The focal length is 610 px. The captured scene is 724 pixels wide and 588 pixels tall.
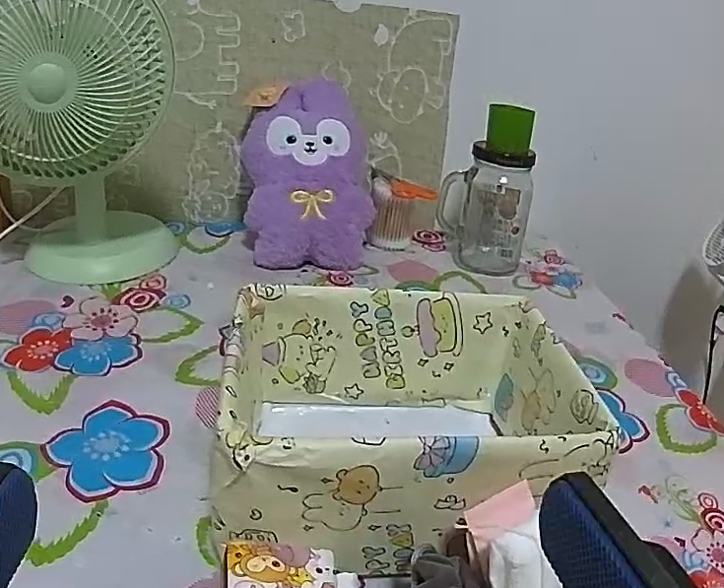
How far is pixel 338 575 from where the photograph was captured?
0.905 feet

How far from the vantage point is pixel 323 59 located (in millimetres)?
685

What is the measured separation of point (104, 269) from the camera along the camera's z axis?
0.570 m

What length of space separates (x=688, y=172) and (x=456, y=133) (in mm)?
394

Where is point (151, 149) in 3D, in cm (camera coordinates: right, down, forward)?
(-25.5, -17.9, 69.7)

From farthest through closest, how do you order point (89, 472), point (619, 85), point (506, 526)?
point (619, 85) > point (89, 472) > point (506, 526)

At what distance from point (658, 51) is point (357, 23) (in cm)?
43.5

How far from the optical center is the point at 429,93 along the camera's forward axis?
723 mm

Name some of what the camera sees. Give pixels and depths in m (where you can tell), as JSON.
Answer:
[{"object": "glass jar", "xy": [495, 208]}, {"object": "purple plush", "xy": [304, 176], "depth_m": 0.623}, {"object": "green fan", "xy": [56, 98], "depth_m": 0.437}, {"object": "box", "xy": [407, 404], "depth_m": 0.419}]

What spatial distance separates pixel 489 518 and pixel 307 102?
0.528 metres

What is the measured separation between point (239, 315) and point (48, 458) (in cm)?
15.9

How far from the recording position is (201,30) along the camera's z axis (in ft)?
2.112

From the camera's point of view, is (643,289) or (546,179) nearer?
(546,179)

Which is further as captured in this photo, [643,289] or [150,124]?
[643,289]

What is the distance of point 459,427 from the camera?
0.411 metres

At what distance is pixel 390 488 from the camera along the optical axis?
261 mm

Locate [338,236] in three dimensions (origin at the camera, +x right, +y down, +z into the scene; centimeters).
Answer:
(-2.4, -6.0, 63.5)

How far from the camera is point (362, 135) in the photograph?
2.201 ft
